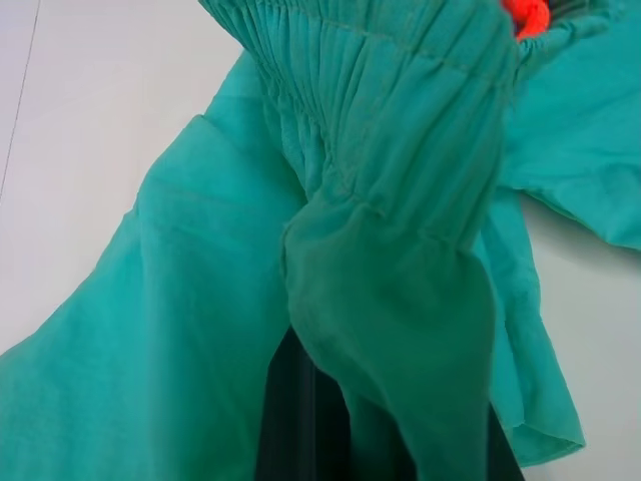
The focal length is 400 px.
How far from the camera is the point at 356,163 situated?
0.069 metres

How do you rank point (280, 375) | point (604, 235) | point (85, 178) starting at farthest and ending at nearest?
point (85, 178), point (604, 235), point (280, 375)

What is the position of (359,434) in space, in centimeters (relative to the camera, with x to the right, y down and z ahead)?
(0.6, 3.0, 6.1)

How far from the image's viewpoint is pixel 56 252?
185 millimetres

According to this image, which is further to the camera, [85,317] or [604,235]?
[604,235]

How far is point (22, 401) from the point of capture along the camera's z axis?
0.106m

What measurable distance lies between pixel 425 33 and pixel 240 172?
2.55 inches

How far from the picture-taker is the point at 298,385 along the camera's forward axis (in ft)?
0.206

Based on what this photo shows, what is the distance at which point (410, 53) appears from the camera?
0.068 metres

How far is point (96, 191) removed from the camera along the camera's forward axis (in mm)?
191

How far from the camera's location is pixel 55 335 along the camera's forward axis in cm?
10.9

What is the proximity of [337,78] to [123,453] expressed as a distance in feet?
0.317

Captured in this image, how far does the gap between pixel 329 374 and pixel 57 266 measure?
17.1 centimetres

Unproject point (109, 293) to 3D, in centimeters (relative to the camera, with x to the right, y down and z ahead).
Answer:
(-5.9, 1.4, 11.0)

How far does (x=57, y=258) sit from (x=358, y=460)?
18.1cm

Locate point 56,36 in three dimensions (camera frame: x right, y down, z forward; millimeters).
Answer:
(-164, -128, 243)

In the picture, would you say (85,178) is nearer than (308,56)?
No

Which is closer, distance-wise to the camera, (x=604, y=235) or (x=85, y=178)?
(x=604, y=235)

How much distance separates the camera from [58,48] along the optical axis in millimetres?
239

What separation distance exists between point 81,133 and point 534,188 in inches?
8.65

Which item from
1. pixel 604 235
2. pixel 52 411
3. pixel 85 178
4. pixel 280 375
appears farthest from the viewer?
pixel 85 178

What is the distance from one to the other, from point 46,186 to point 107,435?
6.21 inches

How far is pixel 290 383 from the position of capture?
6.4cm
